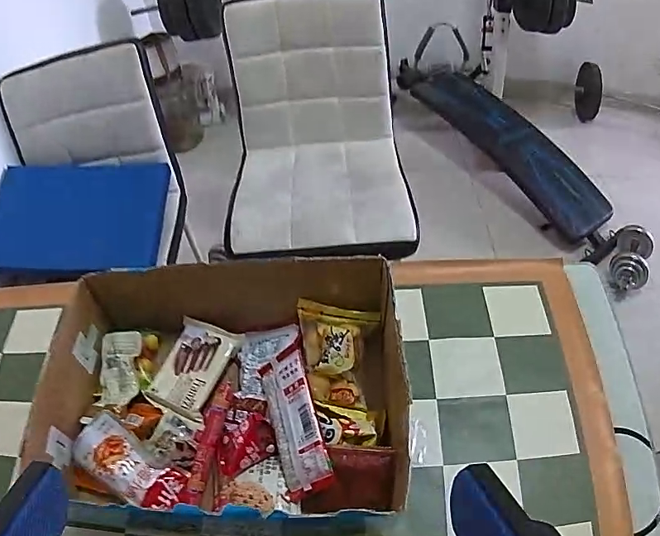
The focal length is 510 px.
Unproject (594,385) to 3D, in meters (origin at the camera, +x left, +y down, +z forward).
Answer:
(-0.300, 0.121, 0.504)

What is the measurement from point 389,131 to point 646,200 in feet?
4.048

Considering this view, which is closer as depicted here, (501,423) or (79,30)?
(501,423)

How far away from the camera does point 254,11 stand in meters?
1.089

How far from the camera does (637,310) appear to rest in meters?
1.423

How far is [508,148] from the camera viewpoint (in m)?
1.699

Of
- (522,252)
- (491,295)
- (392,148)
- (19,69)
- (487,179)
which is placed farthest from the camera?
(487,179)

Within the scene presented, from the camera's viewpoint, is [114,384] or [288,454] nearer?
[288,454]

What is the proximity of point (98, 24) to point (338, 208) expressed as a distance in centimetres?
116.5

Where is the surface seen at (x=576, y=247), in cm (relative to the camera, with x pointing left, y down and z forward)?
(-85.3, -8.9, 161.4)

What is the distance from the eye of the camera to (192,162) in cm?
203.2

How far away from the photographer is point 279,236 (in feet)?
3.620

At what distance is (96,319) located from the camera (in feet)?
1.725

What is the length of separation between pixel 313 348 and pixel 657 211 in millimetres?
1852

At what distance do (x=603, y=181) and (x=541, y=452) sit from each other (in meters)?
1.747

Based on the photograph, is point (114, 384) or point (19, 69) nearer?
point (114, 384)

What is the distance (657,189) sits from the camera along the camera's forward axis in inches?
72.03

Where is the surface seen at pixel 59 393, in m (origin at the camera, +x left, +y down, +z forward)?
(0.265, 0.120, 0.437)

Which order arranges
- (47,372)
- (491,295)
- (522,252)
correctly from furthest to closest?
1. (522,252)
2. (491,295)
3. (47,372)

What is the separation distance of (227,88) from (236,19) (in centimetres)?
126.2

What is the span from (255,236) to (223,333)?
0.596 m

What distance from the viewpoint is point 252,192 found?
120.6 cm

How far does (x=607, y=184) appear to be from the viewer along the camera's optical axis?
1840 mm
